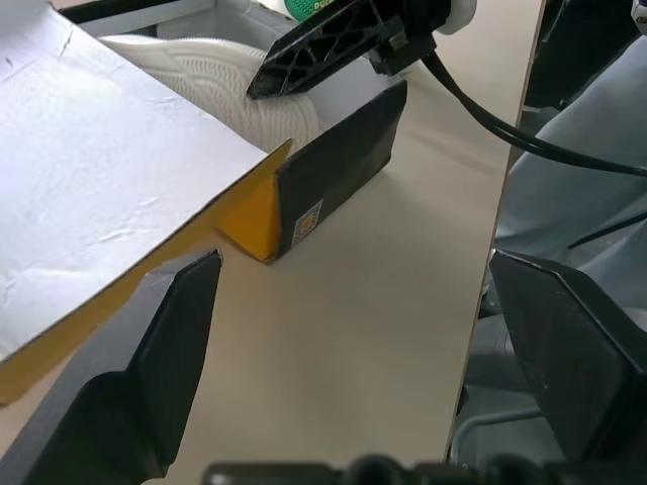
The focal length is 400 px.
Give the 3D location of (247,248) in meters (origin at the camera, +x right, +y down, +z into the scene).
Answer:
(-0.040, 0.001, 0.210)

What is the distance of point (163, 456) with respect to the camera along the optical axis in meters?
0.068

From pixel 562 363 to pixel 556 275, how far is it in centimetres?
1.7

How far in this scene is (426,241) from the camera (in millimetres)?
238

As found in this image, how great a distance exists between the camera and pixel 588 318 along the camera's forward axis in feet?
0.222

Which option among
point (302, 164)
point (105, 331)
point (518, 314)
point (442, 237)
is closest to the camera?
point (105, 331)

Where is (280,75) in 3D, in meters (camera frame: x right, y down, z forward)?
(-0.019, -0.078, 0.182)

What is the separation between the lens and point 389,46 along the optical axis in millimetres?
190

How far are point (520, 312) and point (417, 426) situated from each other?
10.7 centimetres

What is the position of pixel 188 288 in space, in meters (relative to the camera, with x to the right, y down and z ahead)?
(-0.026, 0.008, 0.077)

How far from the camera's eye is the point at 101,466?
0.189 feet

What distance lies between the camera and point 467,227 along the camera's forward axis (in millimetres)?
252

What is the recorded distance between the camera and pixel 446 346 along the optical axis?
200mm

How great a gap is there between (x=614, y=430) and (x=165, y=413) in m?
0.074

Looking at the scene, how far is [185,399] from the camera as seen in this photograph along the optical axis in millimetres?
76

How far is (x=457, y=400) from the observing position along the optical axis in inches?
7.30

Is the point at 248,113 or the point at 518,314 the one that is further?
the point at 248,113

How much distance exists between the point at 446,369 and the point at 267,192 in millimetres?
120

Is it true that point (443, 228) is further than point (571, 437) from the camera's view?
Yes

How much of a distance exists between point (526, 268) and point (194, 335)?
7.3 centimetres

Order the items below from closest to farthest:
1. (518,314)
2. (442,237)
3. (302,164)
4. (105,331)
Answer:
(105,331) < (518,314) < (302,164) < (442,237)

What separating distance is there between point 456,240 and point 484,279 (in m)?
0.029
